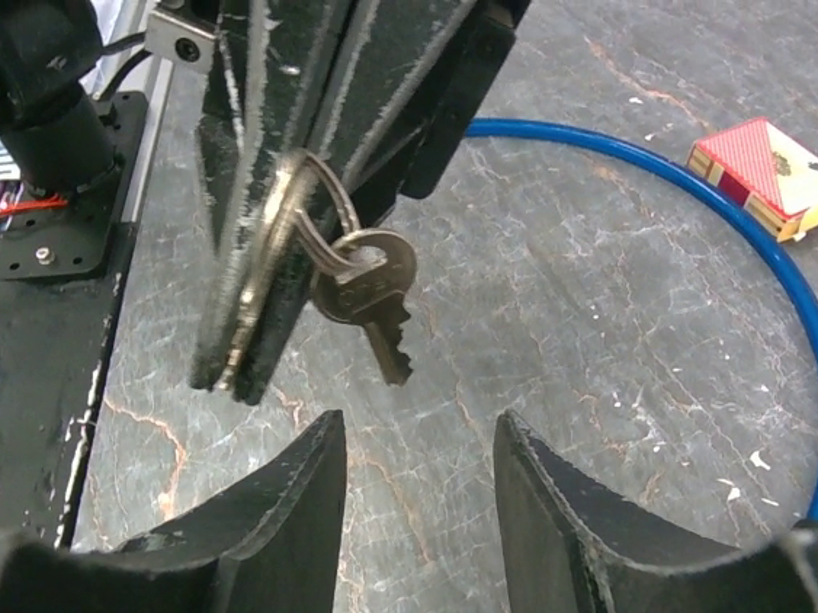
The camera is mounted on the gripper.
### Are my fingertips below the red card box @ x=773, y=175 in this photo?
yes

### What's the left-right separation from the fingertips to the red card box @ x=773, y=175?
right: 23.4 cm

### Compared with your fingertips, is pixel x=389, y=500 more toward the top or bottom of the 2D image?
bottom

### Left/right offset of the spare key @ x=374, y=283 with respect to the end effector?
left: 0.7 cm

